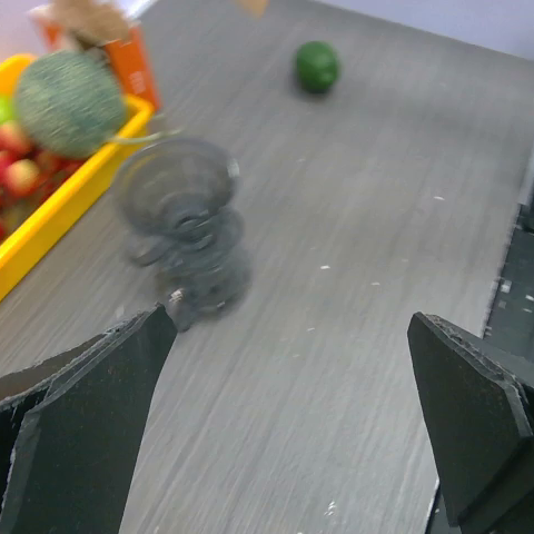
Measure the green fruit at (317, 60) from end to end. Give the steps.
Actual size ~ 7.2 cm
Edges: (317, 41), (317, 92)
Apparent size = 92 - 41 = 51 px
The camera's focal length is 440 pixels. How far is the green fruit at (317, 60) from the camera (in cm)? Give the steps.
Depth = focal length * actual size / apparent size = 440 * 7.2 / 51 = 62.1 cm
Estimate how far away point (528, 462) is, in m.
0.077
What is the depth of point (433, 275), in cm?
51.7
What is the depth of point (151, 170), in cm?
39.0
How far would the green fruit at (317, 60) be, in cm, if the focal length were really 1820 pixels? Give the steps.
Depth = focal length * actual size / apparent size = 1820 * 7.2 / 51 = 256.9 cm
